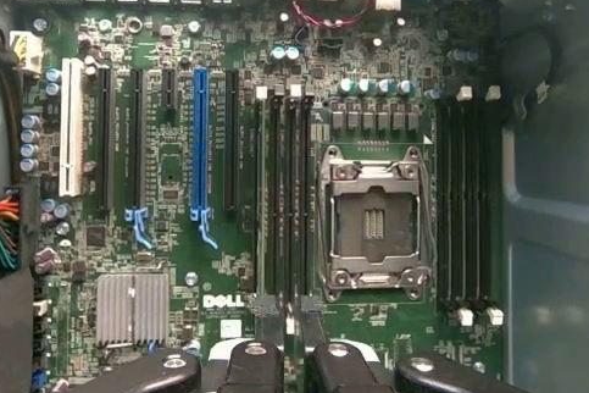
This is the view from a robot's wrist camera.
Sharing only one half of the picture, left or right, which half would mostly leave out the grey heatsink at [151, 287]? Right
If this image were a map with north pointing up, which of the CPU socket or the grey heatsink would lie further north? The CPU socket
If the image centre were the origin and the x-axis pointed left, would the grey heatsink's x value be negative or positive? Positive
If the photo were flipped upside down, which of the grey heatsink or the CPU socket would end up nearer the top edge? The grey heatsink
